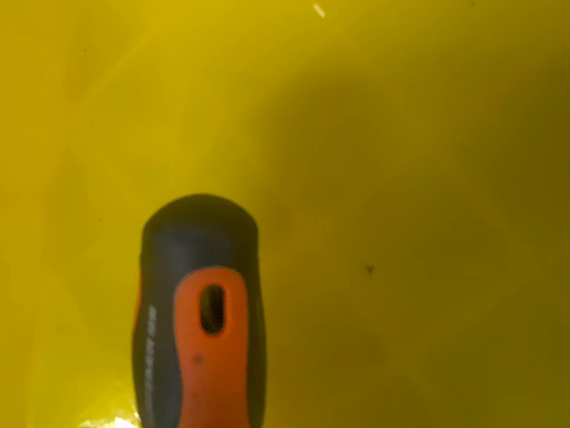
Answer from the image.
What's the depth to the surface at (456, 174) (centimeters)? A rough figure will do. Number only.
11
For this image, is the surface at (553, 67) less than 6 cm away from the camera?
no
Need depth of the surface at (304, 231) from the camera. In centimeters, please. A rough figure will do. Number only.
12
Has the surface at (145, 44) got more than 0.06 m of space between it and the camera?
yes
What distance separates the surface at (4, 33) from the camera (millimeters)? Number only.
95
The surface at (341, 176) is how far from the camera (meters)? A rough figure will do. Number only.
0.12
